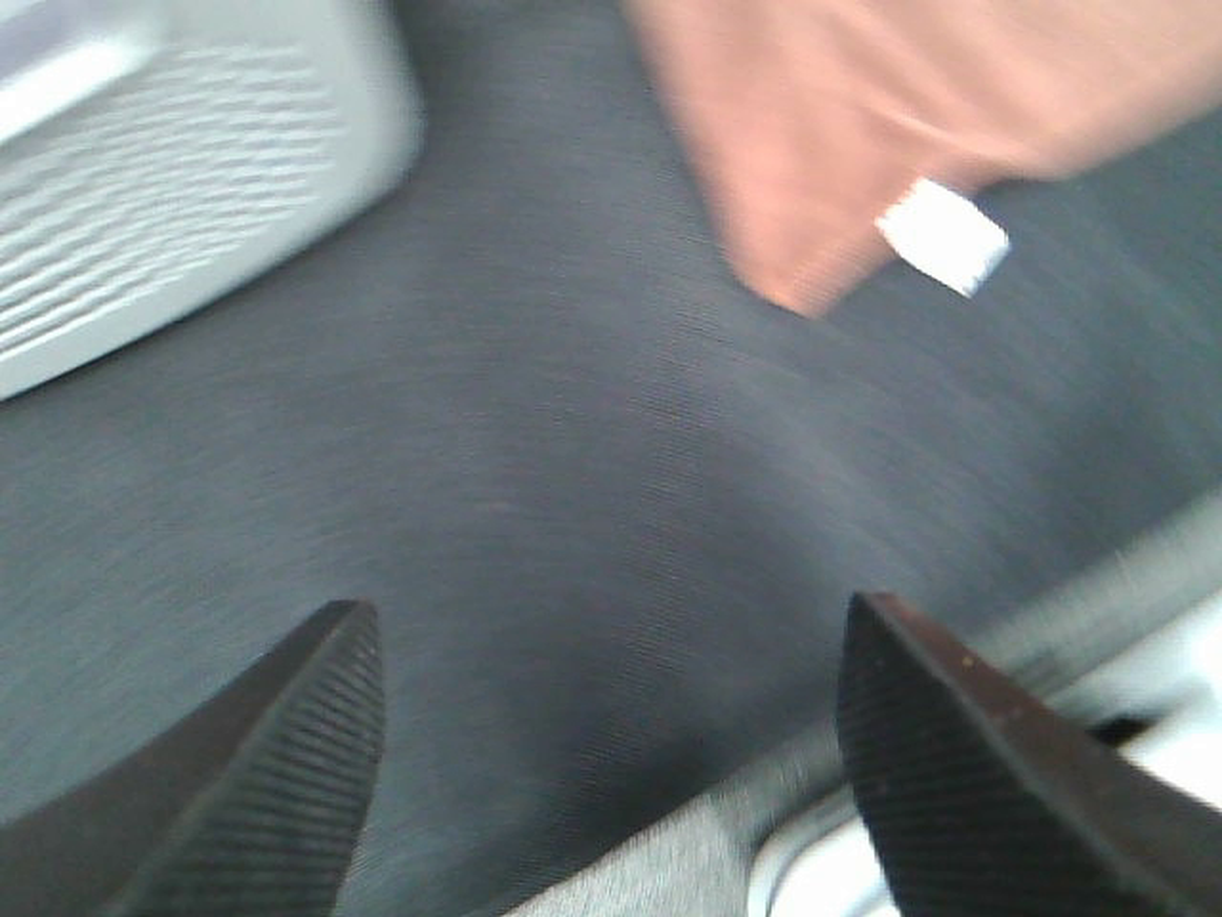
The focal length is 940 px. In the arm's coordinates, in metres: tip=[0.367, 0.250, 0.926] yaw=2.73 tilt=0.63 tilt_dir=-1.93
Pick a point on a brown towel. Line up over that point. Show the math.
Brown towel: at (812, 106)
Going straight down, the gripper lands at: (617, 672)
Gap right in the image ≈ 0.071 m
Gap up in the image ≈ 0.207 m
Image right, in the arm's axes = (cos(yaw), sin(yaw)) = (cos(2.73), sin(2.73)) = (-0.916, 0.400)
Image up, in the arm's axes = (-sin(yaw), cos(yaw)) = (-0.400, -0.916)
Move = gap right · image right + gap up · image up = 0.071 · (-0.916, 0.400) + 0.207 · (-0.400, -0.916) = (-0.148, -0.161) m
Target = tip + move = (0.367, 0.250) + (-0.148, -0.161) = (0.219, 0.089) m
Length of the move = √((-0.148)² + (-0.161)²) = 0.219 m
Lined up before moving (within 0.02 m)? 0.219 ≥ 0.02, so no
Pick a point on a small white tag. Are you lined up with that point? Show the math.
Small white tag: at (936, 228)
Going straight down, the gripper lands at: (617, 672)
Gap right in the image ≈ 0.115 m
Gap up in the image ≈ 0.157 m
Image right, in the arm's axes = (cos(yaw), sin(yaw)) = (cos(2.73), sin(2.73)) = (-0.916, 0.400)
Image up, in the arm's axes = (-sin(yaw), cos(yaw)) = (-0.400, -0.916)
Move = gap right · image right + gap up · image up = 0.115 · (-0.916, 0.400) + 0.157 · (-0.400, -0.916) = (-0.168, -0.098) m
Target = tip + move = (0.367, 0.250) + (-0.168, -0.098) = (0.199, 0.152) m
Length of the move = √((-0.168)² + (-0.098)²) = 0.194 m
Lined up (within 0.02 m)? 0.194 ≥ 0.02, so no
